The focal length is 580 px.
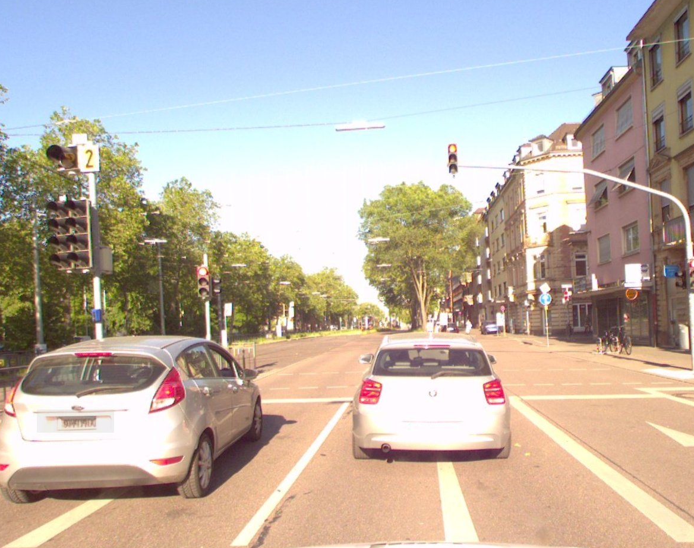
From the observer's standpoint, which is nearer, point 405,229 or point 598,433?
point 598,433

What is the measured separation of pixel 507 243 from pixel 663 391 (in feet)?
172

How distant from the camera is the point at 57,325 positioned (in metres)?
40.4

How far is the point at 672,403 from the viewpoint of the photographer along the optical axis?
9743 mm

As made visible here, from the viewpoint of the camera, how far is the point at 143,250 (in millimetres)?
54915

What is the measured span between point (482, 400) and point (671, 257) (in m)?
21.7

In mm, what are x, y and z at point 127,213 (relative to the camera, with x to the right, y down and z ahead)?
(-15975, -4238, 45382)

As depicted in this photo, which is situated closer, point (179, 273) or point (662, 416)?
point (662, 416)

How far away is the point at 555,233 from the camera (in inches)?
1909

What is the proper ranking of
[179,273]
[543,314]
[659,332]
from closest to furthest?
[659,332]
[543,314]
[179,273]

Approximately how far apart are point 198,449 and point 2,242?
4265 cm

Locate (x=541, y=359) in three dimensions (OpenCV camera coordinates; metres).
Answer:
(7.46, 3.23, 21.01)

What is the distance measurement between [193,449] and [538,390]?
29.4 feet

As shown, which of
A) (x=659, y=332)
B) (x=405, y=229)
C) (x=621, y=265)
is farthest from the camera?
(x=405, y=229)

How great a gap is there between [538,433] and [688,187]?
764 inches

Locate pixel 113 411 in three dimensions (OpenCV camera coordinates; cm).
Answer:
(-184, 110, 476)

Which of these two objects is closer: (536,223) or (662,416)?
(662,416)

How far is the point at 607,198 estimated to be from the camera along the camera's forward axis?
30.9 m

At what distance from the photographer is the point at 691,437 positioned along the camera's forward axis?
6773 millimetres

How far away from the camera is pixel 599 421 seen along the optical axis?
8194 millimetres

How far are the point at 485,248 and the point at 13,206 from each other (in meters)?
54.5

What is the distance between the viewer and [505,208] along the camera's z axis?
62693 mm

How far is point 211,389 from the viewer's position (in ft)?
18.6
